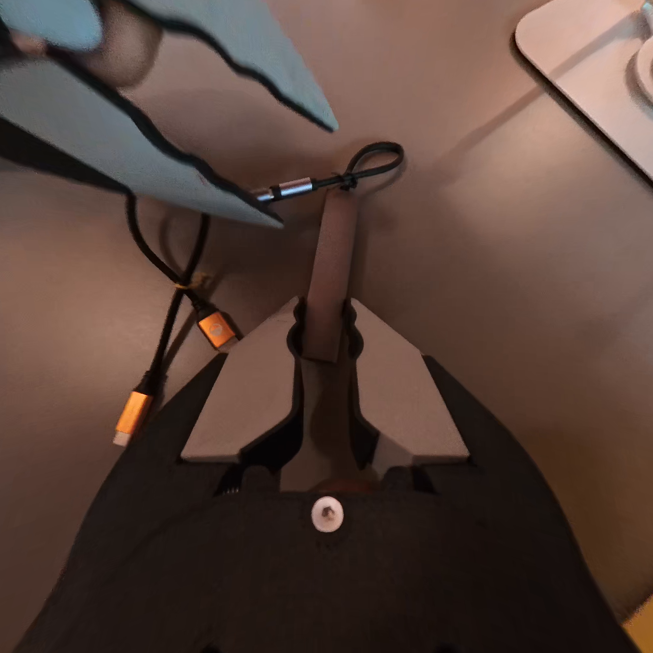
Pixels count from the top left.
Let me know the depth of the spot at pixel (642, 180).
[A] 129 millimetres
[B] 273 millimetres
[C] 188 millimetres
[C] 188 millimetres
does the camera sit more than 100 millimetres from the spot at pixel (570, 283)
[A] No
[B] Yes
[B] Yes
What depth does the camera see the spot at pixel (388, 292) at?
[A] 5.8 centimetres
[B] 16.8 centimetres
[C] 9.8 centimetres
[B] 16.8 centimetres
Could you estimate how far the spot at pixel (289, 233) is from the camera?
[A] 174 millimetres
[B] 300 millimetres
[A] 174 millimetres
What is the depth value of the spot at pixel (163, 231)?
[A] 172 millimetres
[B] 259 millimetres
[A] 172 millimetres
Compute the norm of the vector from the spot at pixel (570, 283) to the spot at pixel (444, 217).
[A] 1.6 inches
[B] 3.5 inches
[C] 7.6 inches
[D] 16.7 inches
[B] 3.5 inches
